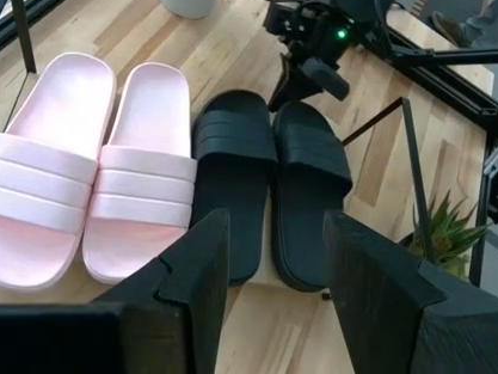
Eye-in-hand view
> Coming at the pink slide located at (26, 201) from the side opposite the gripper: is that from the right or left in the image?
A) left B) right
A
> If the camera image were flipped horizontally, on which side of the pink slide located at (26, 201) would the black slide located at (313, 181) appear, left or right?
A) right B) left
B
